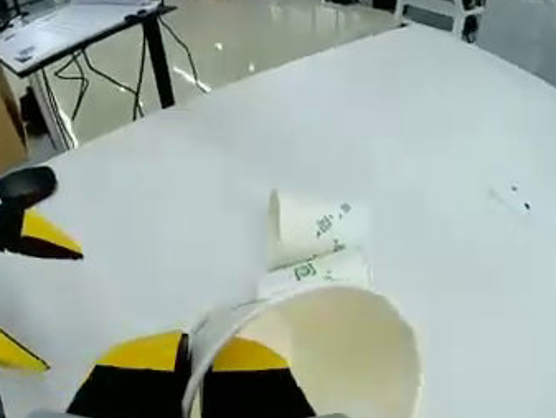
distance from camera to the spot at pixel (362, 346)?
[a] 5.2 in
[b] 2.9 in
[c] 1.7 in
[a] 5.2 in
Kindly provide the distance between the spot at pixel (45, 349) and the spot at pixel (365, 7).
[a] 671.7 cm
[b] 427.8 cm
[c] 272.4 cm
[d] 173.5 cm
[b] 427.8 cm
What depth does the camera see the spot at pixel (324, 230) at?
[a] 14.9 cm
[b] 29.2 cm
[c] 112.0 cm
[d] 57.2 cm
[b] 29.2 cm
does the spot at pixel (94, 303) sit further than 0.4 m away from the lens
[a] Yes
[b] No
[b] No
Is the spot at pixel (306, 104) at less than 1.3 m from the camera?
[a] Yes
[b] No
[a] Yes
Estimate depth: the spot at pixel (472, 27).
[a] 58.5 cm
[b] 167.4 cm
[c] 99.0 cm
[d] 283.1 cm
[b] 167.4 cm
